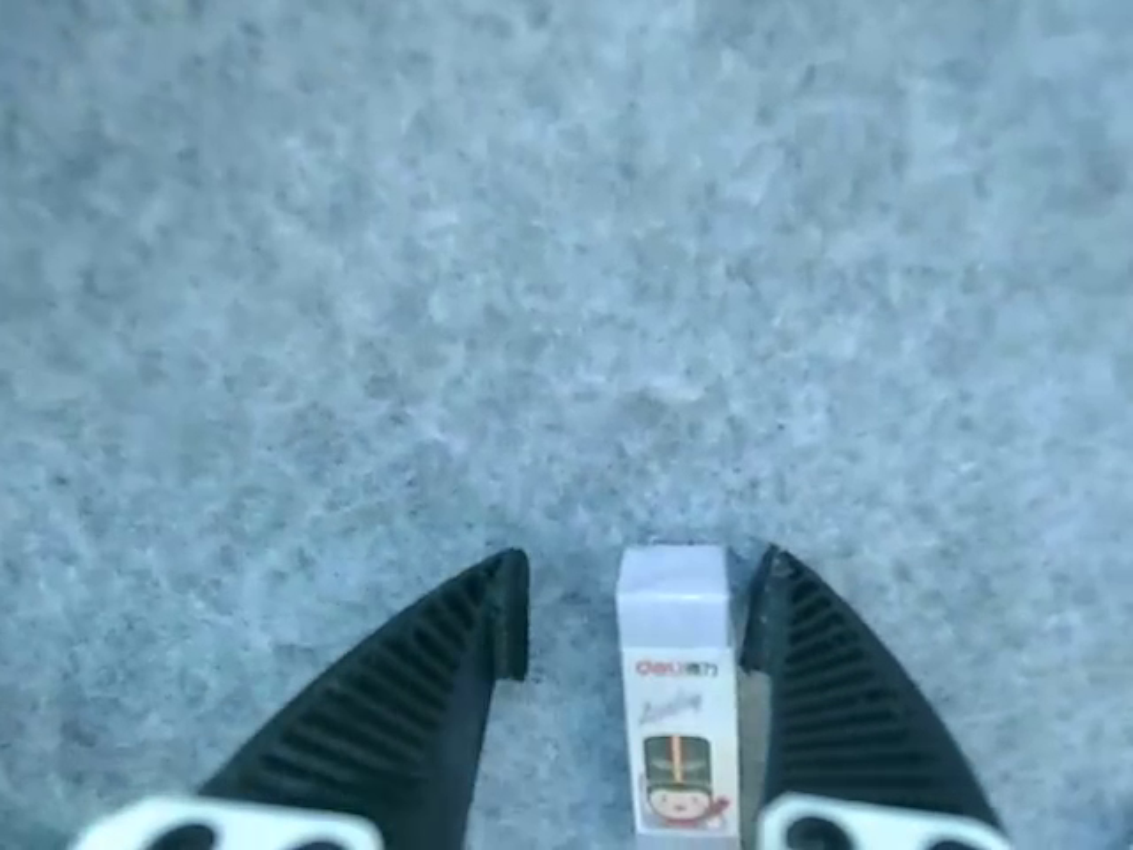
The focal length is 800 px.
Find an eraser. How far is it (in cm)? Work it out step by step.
Pixel: (677, 687)
Opposite edges: (623, 696), (736, 687)
Size in the image = √((736 − 623)² + (696 − 687)²) = 113 px
True size ≈ 1.5 cm
Depth = focal length × true size / size in the image = 800 × 1.5 / 113 = 10.6 cm
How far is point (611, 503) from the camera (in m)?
0.12
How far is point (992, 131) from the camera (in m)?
0.10
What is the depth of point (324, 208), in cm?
11.2
